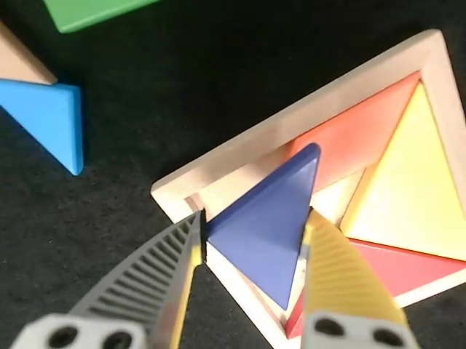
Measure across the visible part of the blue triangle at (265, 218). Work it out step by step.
Actual span ≈ 2.7 cm
Opposite edges: (226, 209), (303, 227)
Span in the image = √((303 - 226)² + (227 - 209)²) = 79 px
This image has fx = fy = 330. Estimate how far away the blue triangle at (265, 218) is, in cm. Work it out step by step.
Depth = focal length × actual span / span in the image = 330 × 2.7 / 79 = 11.3 cm
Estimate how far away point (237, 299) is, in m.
0.165
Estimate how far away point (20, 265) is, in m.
0.155
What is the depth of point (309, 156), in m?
0.103
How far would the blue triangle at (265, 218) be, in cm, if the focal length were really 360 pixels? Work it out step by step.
Depth = focal length × actual span / span in the image = 360 × 2.7 / 79 = 12.3 cm
